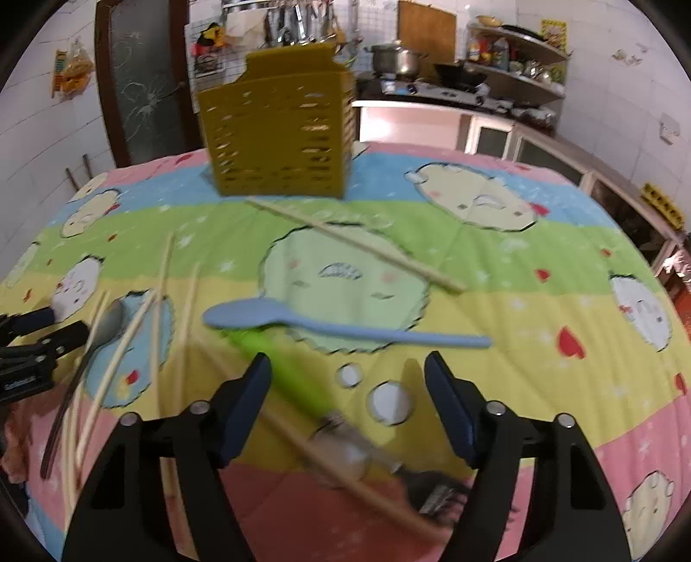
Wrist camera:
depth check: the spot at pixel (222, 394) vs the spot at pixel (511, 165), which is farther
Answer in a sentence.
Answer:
Of the spot at pixel (222, 394) and the spot at pixel (511, 165), the more remote from the camera is the spot at pixel (511, 165).
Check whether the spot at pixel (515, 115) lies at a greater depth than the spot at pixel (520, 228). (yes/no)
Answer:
Yes
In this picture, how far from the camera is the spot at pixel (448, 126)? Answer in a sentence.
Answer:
Looking through the camera, the spot at pixel (448, 126) is about 1.085 meters away.
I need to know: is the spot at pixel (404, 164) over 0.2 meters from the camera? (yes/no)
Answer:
Yes
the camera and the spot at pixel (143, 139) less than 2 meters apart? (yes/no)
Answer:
Yes
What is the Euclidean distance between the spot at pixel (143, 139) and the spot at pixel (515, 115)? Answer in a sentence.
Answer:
The distance of the spot at pixel (143, 139) from the spot at pixel (515, 115) is about 2.380 meters.
